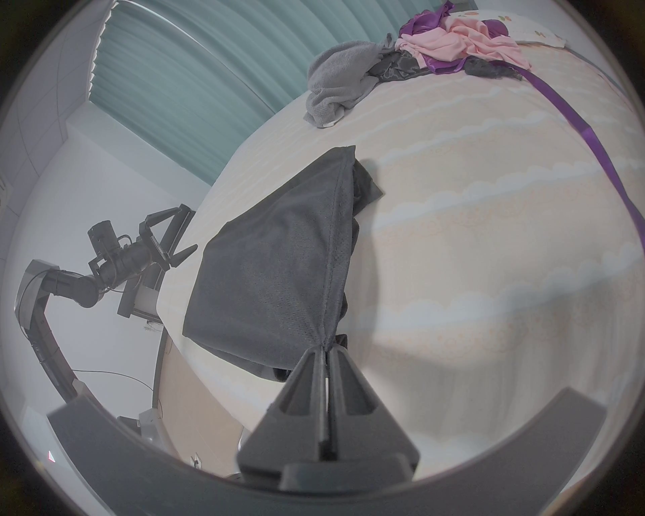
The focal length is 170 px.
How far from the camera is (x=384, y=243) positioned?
0.12 m

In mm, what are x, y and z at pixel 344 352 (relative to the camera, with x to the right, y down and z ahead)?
(11, 47, 81)

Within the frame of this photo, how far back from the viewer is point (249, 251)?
19.0cm

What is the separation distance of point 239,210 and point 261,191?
0.08 meters

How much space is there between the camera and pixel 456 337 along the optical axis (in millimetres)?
75

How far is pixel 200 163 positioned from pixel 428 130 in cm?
272.8

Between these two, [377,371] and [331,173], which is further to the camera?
[331,173]

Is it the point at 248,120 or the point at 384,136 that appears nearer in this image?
the point at 384,136

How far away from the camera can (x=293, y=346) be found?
111 mm

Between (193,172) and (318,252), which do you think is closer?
(318,252)

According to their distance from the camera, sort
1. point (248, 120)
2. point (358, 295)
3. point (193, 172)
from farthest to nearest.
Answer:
1. point (193, 172)
2. point (248, 120)
3. point (358, 295)

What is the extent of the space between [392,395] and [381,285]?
6.9cm

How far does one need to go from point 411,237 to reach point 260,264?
135mm

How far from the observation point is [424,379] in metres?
0.07

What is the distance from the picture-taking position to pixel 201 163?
187.7 cm

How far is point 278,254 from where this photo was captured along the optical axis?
15.5cm

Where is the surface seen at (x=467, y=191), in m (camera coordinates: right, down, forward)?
(0.105, -0.049, 0.099)

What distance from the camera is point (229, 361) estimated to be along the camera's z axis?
0.545 ft

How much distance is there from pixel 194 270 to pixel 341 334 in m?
0.47

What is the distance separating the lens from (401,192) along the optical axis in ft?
0.44

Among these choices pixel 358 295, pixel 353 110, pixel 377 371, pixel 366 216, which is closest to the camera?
pixel 377 371

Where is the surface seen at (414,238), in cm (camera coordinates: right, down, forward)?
(6.4, -1.4, 11.3)

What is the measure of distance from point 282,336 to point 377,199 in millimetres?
137
